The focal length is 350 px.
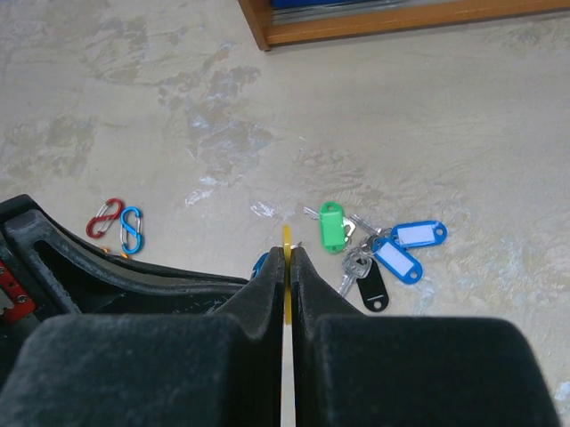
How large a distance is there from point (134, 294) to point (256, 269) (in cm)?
20.7

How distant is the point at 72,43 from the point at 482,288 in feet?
1.883

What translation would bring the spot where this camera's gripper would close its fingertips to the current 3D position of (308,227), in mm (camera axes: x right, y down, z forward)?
(18, -7, 184)

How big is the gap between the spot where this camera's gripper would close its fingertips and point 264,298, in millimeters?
60

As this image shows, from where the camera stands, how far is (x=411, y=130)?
33.6 centimetres

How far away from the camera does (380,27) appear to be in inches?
13.73

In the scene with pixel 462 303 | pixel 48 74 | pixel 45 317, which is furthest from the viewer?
pixel 48 74

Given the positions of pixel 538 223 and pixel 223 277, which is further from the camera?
pixel 538 223

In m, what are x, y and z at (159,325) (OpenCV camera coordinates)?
(-0.013, 0.011, 0.034)

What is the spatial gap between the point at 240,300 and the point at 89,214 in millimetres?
371

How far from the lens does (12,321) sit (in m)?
0.095

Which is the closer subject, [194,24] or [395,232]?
[395,232]

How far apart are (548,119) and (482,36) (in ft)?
0.351

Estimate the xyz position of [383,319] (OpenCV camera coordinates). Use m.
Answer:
(0.009, 0.010, 0.035)

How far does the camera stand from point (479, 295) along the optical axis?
288 mm

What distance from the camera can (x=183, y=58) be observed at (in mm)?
420

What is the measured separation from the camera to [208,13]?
43.0cm

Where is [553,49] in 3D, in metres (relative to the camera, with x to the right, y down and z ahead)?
(0.247, -0.159, 0.326)

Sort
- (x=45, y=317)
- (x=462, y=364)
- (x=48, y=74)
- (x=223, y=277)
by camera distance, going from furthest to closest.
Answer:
(x=48, y=74), (x=223, y=277), (x=45, y=317), (x=462, y=364)

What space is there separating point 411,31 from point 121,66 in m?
0.350

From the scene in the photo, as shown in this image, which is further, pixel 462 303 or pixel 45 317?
pixel 462 303

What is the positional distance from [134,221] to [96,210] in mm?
53

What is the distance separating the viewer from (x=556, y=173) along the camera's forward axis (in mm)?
298

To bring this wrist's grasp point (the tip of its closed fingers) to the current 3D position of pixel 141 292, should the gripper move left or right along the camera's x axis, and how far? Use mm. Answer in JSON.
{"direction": "left", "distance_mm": 55}

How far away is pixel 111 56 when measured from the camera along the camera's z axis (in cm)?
44.7

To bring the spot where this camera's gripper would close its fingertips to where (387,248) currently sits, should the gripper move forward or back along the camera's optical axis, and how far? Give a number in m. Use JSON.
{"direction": "forward", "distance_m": 0.158}

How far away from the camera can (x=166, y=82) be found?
0.417 meters
